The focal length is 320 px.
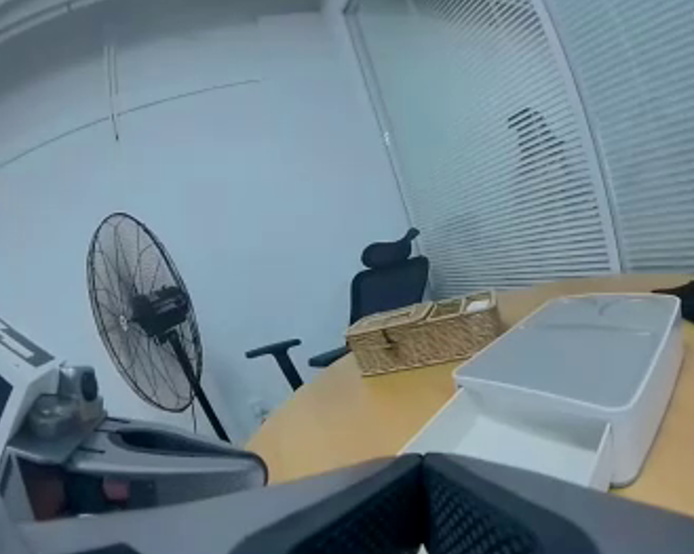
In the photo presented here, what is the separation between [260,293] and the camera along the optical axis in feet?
5.41

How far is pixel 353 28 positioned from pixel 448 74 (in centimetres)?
88.9

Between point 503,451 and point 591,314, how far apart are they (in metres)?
0.21

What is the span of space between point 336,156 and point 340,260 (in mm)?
559

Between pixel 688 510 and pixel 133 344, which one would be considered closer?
pixel 688 510

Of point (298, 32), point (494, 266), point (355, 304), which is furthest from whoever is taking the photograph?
point (298, 32)

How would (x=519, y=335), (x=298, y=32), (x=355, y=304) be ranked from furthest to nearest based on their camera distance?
(x=298, y=32) > (x=355, y=304) > (x=519, y=335)

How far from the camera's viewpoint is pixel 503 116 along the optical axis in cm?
87.5

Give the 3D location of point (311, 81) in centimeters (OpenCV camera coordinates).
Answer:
(-24.2, -109.8, 169.6)

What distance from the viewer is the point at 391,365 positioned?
1.967 ft

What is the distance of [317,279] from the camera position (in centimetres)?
168.5

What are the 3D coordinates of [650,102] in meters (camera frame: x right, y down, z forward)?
(0.630, -0.405, 0.447)

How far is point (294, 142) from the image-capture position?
1678mm

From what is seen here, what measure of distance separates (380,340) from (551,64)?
33.05 inches

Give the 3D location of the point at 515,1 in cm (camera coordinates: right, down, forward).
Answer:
(42.8, -81.2, 67.0)

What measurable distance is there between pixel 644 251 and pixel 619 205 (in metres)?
0.14

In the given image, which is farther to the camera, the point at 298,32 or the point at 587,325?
the point at 298,32

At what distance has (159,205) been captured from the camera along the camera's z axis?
157.7cm

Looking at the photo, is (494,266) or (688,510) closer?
(688,510)

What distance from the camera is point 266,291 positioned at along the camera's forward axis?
1.65m

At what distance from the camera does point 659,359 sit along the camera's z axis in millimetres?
191

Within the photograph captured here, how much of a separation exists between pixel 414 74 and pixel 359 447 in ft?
4.65

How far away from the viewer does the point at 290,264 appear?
5.472ft
